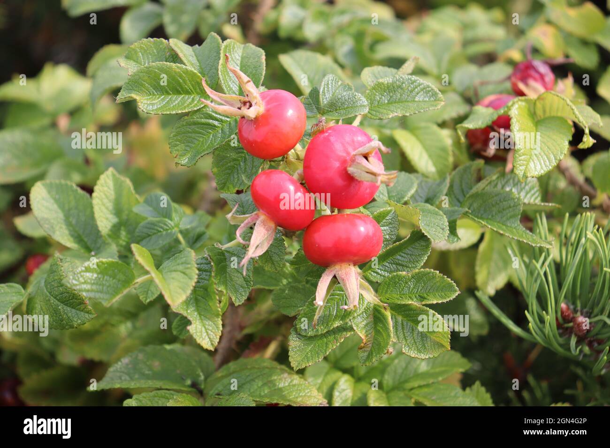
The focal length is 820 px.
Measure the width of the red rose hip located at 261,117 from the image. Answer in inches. It's about 0.8 in across.
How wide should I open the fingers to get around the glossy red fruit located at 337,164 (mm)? I'd estimate 25 mm.
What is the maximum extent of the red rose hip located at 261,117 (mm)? About 33 mm.
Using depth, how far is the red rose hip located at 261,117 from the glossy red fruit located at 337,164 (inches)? Approximately 1.1 in.
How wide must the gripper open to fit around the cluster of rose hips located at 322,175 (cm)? It's about 5.0 cm across.
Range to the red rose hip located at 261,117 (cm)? Estimated at 24.1 cm.
